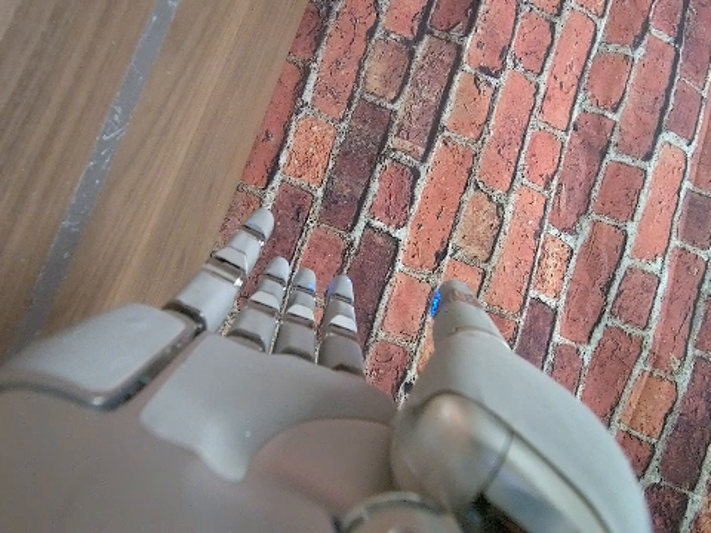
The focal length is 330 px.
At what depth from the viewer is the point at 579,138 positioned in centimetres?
55.6

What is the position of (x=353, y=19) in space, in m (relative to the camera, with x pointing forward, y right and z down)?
(0.506, -0.006, -0.340)

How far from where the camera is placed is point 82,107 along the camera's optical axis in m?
0.158

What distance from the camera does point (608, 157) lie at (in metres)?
0.559

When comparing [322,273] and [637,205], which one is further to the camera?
[637,205]

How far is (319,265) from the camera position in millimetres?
470

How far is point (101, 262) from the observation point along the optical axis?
0.209 meters

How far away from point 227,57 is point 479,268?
0.407 m

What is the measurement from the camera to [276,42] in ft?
1.360

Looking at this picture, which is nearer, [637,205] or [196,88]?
[196,88]

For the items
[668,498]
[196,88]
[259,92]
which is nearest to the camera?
[196,88]

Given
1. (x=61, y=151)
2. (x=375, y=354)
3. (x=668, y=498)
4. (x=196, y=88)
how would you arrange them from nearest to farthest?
(x=61, y=151) < (x=196, y=88) < (x=375, y=354) < (x=668, y=498)

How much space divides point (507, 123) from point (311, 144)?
0.299 m

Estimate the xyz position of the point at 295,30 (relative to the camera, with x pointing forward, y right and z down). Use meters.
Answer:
(0.478, -0.088, -0.313)

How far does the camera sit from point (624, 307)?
1.768 feet

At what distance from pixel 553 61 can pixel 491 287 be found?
0.346 metres

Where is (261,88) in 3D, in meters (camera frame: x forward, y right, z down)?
(0.412, -0.120, -0.206)

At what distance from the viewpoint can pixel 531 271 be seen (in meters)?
0.522

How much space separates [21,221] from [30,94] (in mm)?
53

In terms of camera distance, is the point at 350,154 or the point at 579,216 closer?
the point at 350,154

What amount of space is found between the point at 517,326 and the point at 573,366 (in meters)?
0.111

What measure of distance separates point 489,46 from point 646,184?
0.315 metres

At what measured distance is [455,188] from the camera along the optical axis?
1.666ft
